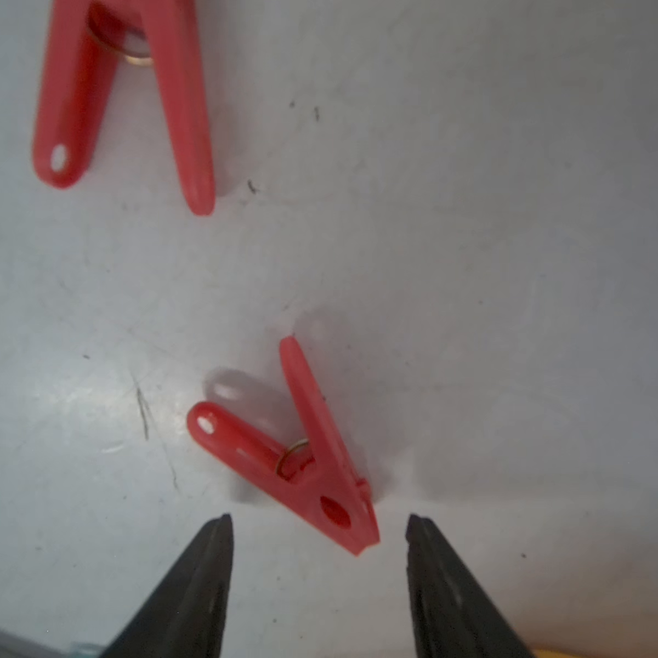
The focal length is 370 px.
(1) how far do my fingers have to go to hit the red clothespin seen at column 306, row 474, each way
Solution: It's 5 mm left, 16 mm up and 6 mm forward.
